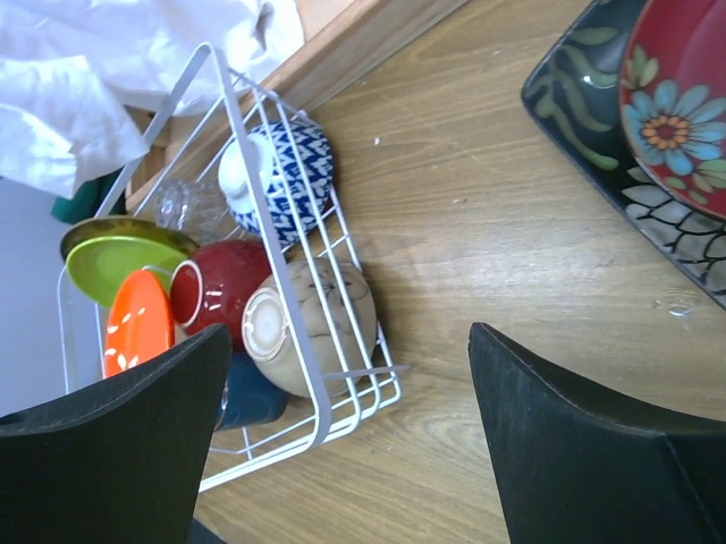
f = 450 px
The real-world distance between the spot at pixel (x=640, y=492) and the spot at pixel (x=180, y=37) is approximately 45 cm.
The actual distance between the red patterned plate at pixel (x=678, y=108) and the spot at pixel (x=276, y=431) is close to 40 cm.
Ranking the red patterned plate at pixel (x=678, y=108) and the spot at pixel (x=462, y=258) by depth, the farther comes out as the spot at pixel (x=462, y=258).
